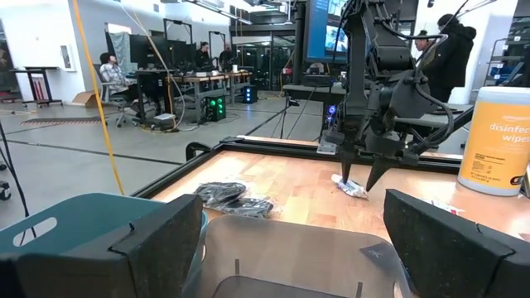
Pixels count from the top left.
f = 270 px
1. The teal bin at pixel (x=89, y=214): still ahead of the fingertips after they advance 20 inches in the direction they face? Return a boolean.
False
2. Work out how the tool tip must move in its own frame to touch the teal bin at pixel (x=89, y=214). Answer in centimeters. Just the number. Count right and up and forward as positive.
[-25.2, -14.7, 21.1]
